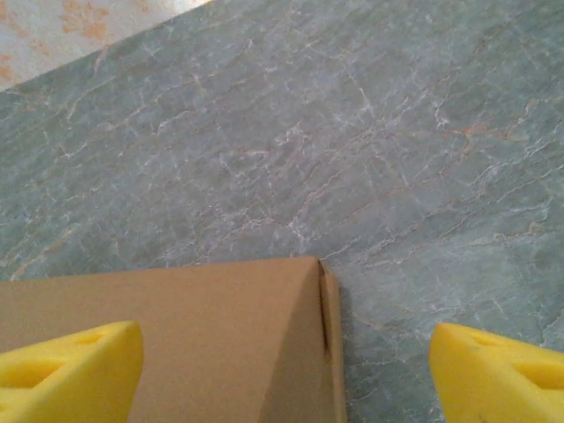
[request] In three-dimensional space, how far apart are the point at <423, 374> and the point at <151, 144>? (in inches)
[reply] 12.3
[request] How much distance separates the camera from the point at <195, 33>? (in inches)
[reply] 15.3
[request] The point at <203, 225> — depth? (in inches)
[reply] 11.8
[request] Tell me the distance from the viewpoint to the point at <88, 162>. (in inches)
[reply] 14.4
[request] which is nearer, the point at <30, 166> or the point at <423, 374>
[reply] point at <423, 374>
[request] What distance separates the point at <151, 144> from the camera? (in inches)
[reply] 13.7
